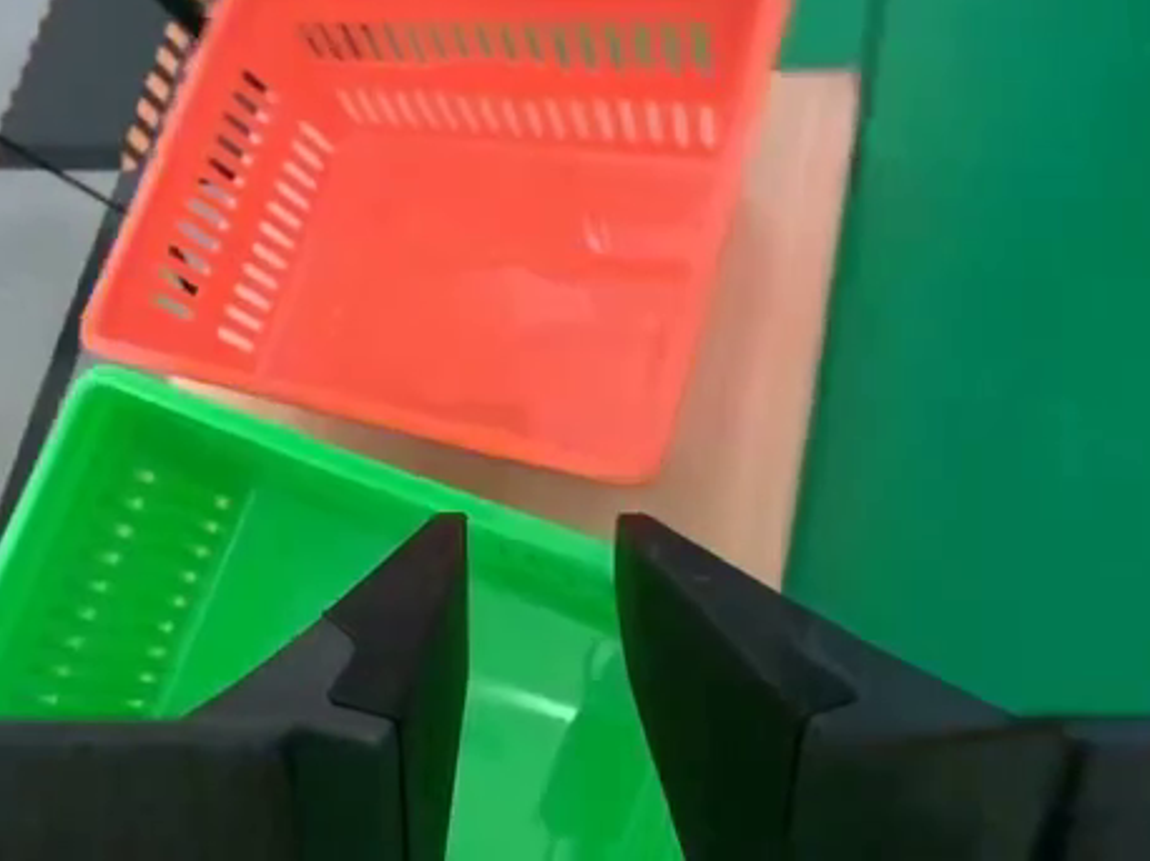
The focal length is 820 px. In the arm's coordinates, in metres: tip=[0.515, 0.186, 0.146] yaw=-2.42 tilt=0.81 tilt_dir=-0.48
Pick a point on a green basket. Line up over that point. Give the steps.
Green basket: pixel (134, 583)
Spot straight below the gripper: (678, 661)
Gap right in the image ≈ -0.121 m
Gap up in the image ≈ 0.015 m
Image right, in the arm's axes = (cos(yaw), sin(yaw)) = (cos(-2.42), sin(-2.42)) = (-0.751, -0.661)
Image up, in the arm's axes = (-sin(yaw), cos(yaw)) = (0.661, -0.751)
Move = gap right × image right + gap up × image up = -0.121 × (-0.751, -0.661) + 0.015 × (0.661, -0.751) = (0.101, 0.069) m
Target = tip + move = (0.515, 0.186) + (0.101, 0.069) = (0.616, 0.255) m
Length of the move = √(0.101² + 0.069²) = 0.122 m
Lined up to begin with (within 0.02 m)? 0.122 ≥ 0.02, so no
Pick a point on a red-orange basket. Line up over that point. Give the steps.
Red-orange basket: pixel (460, 209)
Spot straight below the gripper: (678, 661)
Gap right in the image ≈ -0.043 m
Gap up in the image ≈ 0.124 m
Image right, in the arm's axes = (cos(yaw), sin(yaw)) = (cos(-2.42), sin(-2.42)) = (-0.751, -0.661)
Image up, in the arm's axes = (-sin(yaw), cos(yaw)) = (0.661, -0.751)
Move = gap right × image right + gap up × image up = -0.043 × (-0.751, -0.661) + 0.124 × (0.661, -0.751) = (0.114, -0.065) m
Target = tip + move = (0.515, 0.186) + (0.114, -0.065) = (0.629, 0.121) m
Length of the move = √(0.114² + (-0.065)²) = 0.131 m
Lined up to begin with (within 0.02 m)? 0.131 ≥ 0.02, so no
